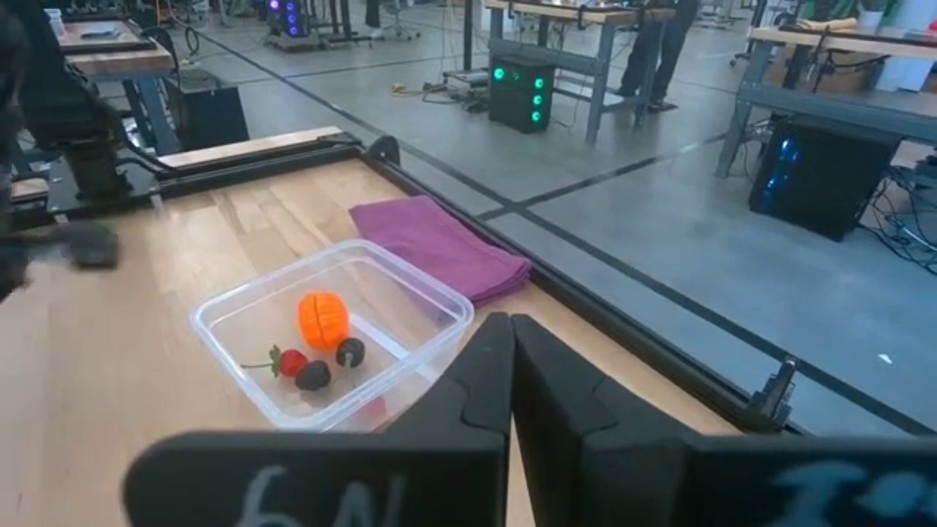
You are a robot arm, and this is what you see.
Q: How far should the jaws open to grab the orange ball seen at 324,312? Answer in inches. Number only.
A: 1.6
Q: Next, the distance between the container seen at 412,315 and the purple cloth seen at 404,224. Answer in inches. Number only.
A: 6.9
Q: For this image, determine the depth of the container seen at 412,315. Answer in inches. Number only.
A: 17.7
